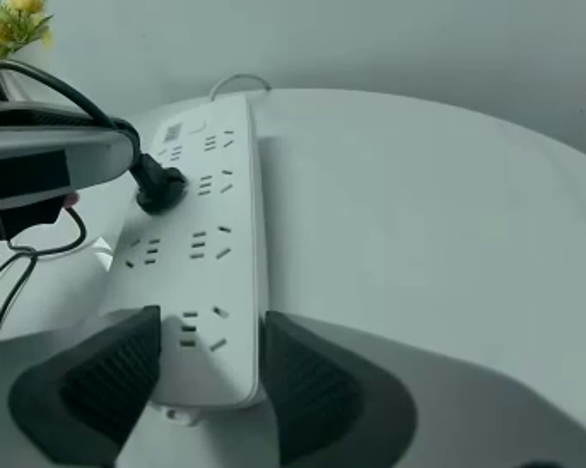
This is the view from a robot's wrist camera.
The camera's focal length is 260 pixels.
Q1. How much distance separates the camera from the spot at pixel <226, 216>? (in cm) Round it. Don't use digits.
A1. fourteen centimetres

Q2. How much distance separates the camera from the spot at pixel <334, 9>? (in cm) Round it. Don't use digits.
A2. twenty-three centimetres

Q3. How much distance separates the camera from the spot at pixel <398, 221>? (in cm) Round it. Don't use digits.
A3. eighteen centimetres

